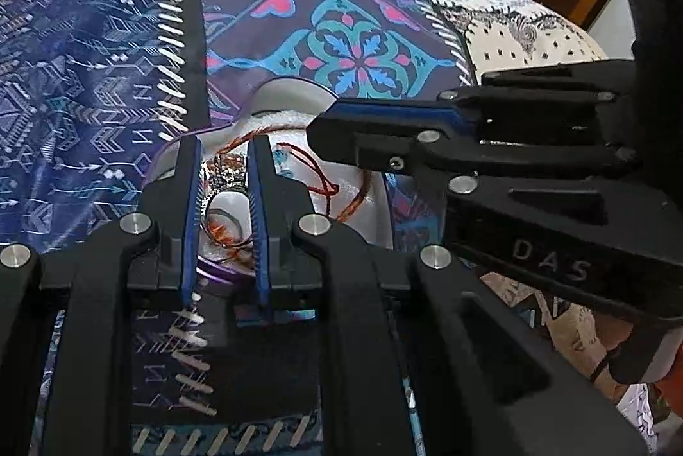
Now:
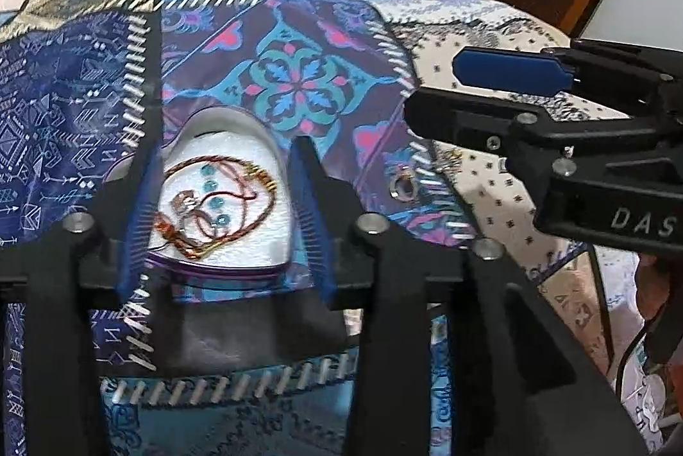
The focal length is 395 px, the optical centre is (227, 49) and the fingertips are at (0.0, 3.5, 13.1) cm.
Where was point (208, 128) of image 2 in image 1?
[268, 104]
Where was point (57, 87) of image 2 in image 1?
[74, 47]
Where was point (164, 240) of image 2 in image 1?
[218, 246]
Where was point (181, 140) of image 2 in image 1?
[240, 119]
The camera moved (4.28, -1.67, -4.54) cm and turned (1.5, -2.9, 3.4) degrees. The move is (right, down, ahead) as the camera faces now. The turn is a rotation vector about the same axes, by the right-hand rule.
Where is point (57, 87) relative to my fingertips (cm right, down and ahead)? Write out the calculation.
Match in image 1: (74, 47)
Lens distortion: too large to triangulate
Depth by eye ≈ 24.5 cm
Right of the camera ≈ -11.4 cm
Down from the camera ≈ 2.5 cm
From the fingertips = (right, down, depth) - fingertips = (-11.4, 2.5, 24.5) - (0.0, 3.5, 13.1) = (-11.4, -1.0, 11.4) cm
Would closing now pinch that exact spot? no
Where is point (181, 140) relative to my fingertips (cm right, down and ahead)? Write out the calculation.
Match in image 1: (240, 119)
Lens distortion: small
With the camera's turn undone = (240, 119) rotated by (-1.5, 2.9, -3.4) degrees = (265, 128)
Shift in x = 265 - 181 = 84 px
Pixels from centre = 265 - 227 = 38 px
Depth = (focal length · move right - pixels from centre · move ahead) / shift = (395 · 4.28 - 38 · (-4.54)) / 84 = (1690.6 - (-172.52)) / 84 = 1863.12 / 84 = 22.2 cm
Right of the camera ≈ -2.7 cm
Down from the camera ≈ 5.2 cm
From the fingertips = (right, down, depth) - fingertips = (-2.7, 5.2, 22.2) - (0.0, 3.5, 13.1) = (-2.7, 1.7, 9.1) cm
Would closing now pinch that exact spot? no
